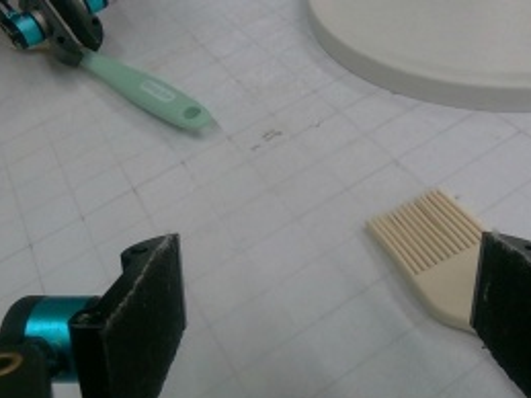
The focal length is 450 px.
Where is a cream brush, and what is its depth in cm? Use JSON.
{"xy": [427, 232], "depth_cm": 15.0}
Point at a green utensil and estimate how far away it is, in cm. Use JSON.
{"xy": [152, 95], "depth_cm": 21.7}
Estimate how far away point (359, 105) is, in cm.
20.0
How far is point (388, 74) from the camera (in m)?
0.198
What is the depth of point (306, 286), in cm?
15.3
